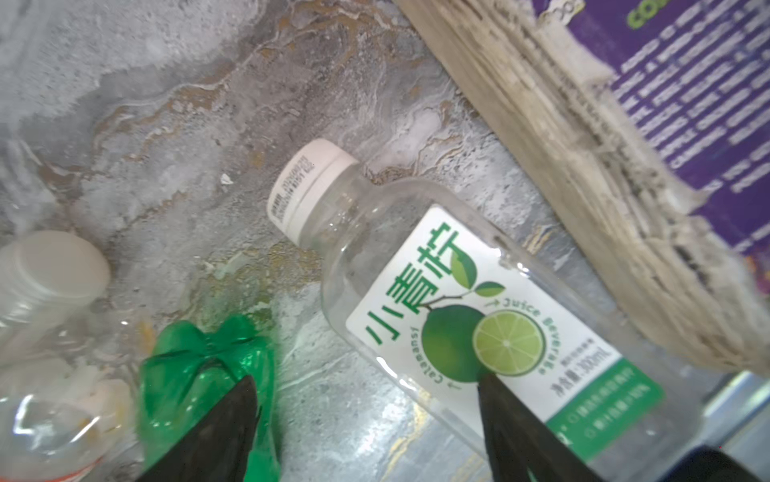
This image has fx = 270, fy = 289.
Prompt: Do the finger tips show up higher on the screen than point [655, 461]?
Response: Yes

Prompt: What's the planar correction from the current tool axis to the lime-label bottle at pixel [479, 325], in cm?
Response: Right: 3.7 centimetres / up: 2.2 centimetres

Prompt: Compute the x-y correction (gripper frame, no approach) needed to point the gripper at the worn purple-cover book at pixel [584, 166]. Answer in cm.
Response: Right: 7.5 centimetres / up: 6.7 centimetres

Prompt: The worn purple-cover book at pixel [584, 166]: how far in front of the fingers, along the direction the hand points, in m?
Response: 0.033 metres

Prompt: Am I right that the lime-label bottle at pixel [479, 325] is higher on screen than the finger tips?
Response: Yes

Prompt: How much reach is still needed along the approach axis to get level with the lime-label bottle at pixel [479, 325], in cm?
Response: 0.7 centimetres

